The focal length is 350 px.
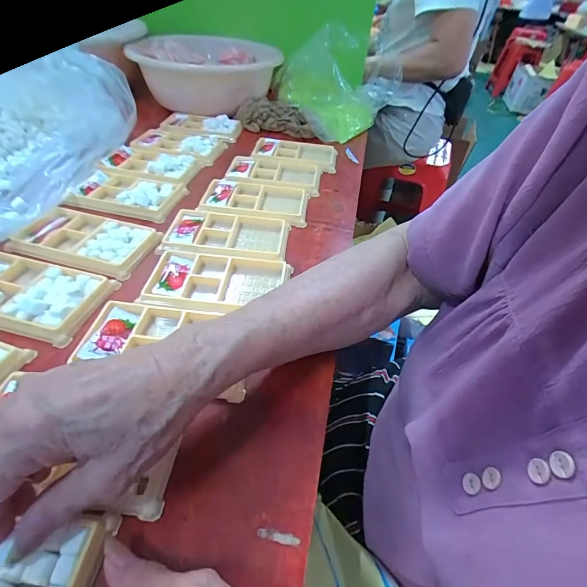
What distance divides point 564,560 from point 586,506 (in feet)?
0.09

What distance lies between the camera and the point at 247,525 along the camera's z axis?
208mm

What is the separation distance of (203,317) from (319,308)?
0.12 m

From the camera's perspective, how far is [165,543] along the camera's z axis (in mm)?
198

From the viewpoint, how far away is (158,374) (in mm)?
179

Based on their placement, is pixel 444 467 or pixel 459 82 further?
pixel 459 82

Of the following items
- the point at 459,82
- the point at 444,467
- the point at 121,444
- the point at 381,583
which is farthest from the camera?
the point at 459,82

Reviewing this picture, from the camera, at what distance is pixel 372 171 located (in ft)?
3.64

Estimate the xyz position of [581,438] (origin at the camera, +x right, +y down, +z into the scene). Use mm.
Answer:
(143, 72, 175)

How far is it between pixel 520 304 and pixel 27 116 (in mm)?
676

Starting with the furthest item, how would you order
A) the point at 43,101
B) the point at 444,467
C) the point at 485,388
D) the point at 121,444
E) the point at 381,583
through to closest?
1. the point at 43,101
2. the point at 381,583
3. the point at 444,467
4. the point at 485,388
5. the point at 121,444

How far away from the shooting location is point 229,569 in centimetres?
19.2

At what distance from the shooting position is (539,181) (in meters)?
0.19

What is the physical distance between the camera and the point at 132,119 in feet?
1.74

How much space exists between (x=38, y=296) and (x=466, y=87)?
1.25 metres

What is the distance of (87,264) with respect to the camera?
0.35 metres

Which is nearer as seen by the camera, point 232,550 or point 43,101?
point 232,550

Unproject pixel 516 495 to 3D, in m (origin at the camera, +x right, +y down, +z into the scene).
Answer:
(0.124, 0.112, 0.196)

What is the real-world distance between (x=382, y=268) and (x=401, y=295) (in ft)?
0.11

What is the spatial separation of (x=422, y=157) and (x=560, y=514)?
1.12 metres

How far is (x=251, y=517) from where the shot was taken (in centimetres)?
21.0

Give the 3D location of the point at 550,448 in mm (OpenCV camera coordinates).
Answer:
(138, 83, 188)
